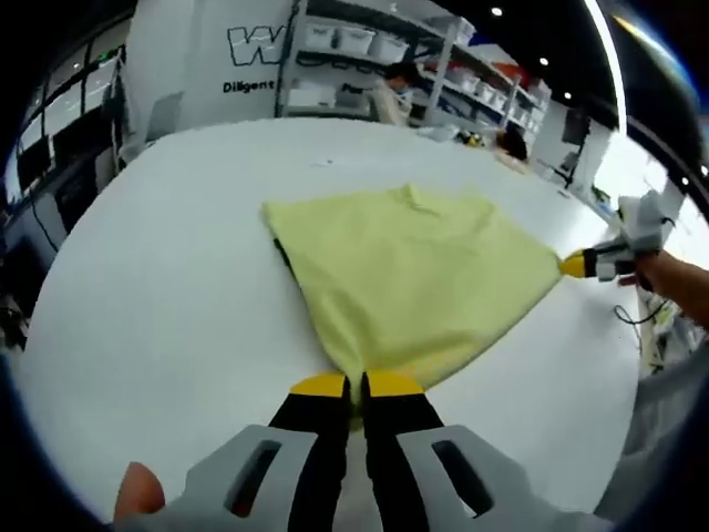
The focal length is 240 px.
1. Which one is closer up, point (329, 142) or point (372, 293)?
Point (372, 293).
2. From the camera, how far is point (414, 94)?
2323 millimeters.
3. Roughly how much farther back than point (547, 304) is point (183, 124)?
1322 millimeters.
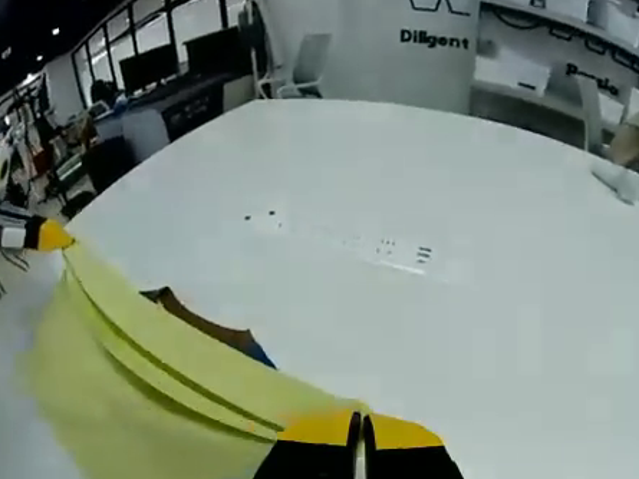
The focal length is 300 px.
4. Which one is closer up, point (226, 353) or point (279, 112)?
Point (226, 353).
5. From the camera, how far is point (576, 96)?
1473 millimeters.
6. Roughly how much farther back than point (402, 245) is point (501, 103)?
1436 millimeters.
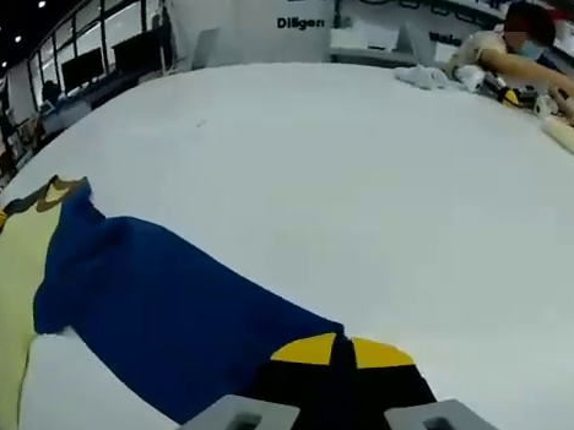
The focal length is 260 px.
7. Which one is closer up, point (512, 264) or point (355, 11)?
Point (512, 264).
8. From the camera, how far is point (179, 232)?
195 millimeters.
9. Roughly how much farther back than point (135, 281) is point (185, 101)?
346 millimeters.
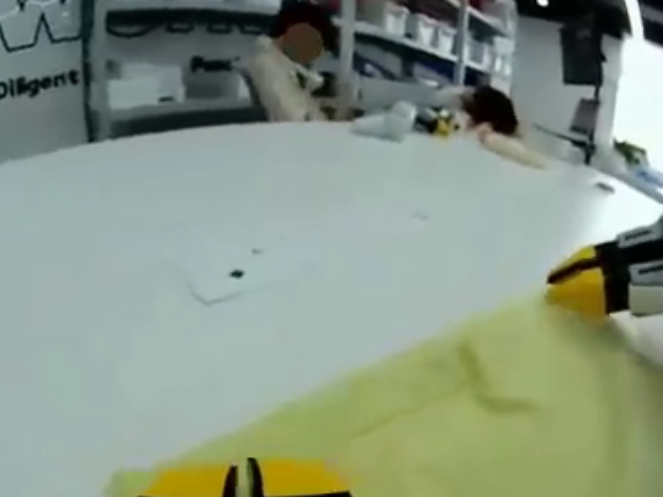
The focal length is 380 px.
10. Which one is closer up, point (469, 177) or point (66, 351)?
Point (66, 351).
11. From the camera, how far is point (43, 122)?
1659 millimeters.
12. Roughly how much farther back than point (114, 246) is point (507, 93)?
4291 millimeters.
